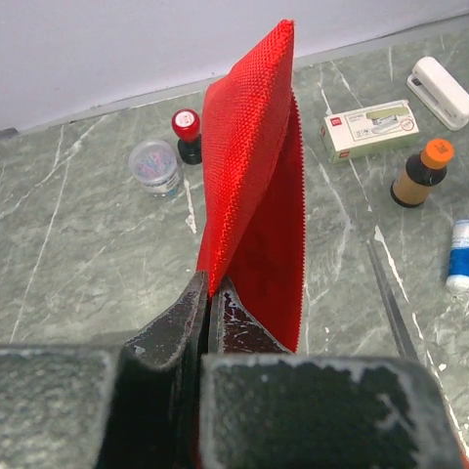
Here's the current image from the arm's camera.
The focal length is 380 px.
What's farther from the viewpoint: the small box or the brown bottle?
small box
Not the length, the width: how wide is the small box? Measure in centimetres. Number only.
6.0
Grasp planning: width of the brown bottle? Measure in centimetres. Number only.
4.2
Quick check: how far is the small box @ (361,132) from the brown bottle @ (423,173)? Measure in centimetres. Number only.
10.4
